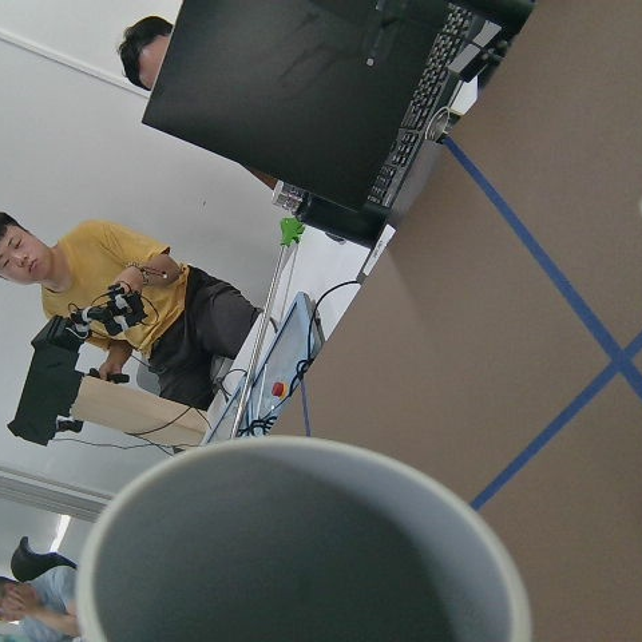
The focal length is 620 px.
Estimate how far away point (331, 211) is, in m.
0.945
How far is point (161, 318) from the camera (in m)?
2.152
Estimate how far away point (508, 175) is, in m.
0.593
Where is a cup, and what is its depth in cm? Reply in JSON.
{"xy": [272, 538], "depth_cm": 16.5}
